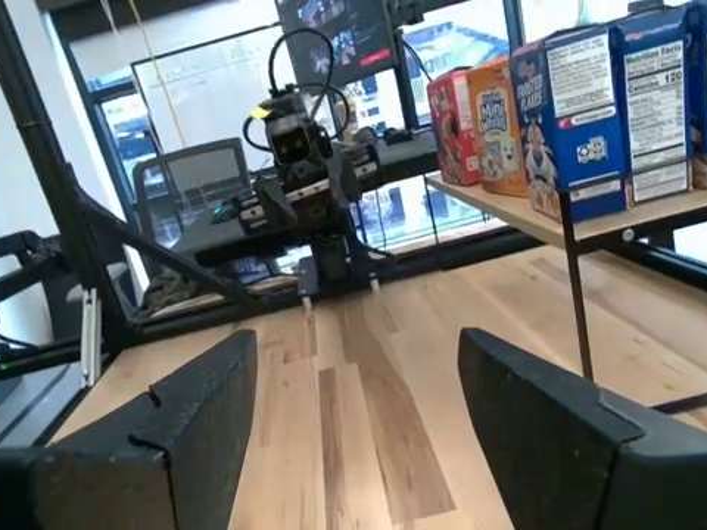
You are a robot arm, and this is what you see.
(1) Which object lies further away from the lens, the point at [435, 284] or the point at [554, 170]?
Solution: The point at [435, 284]
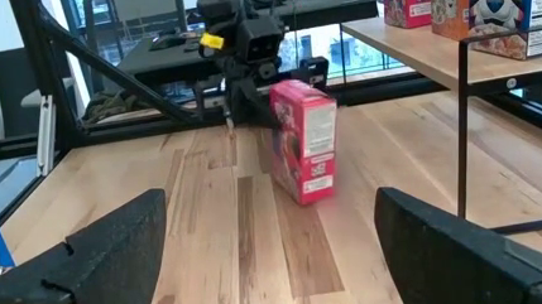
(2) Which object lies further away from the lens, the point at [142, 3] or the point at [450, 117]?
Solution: The point at [142, 3]
